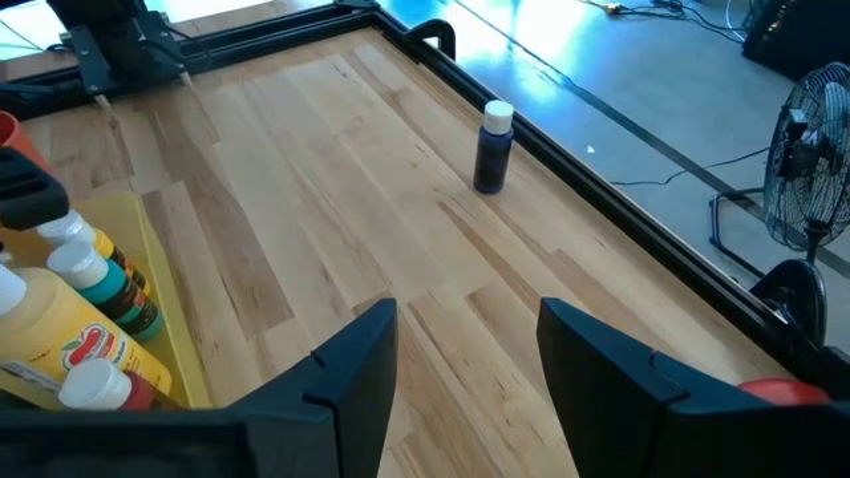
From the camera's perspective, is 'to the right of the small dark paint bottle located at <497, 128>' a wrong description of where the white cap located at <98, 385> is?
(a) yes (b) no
(a) yes
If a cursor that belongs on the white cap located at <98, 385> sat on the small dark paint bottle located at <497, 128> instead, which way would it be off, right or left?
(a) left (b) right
(b) right
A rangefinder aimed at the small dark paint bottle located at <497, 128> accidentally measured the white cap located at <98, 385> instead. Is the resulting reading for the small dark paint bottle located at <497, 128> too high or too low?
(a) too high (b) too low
(b) too low
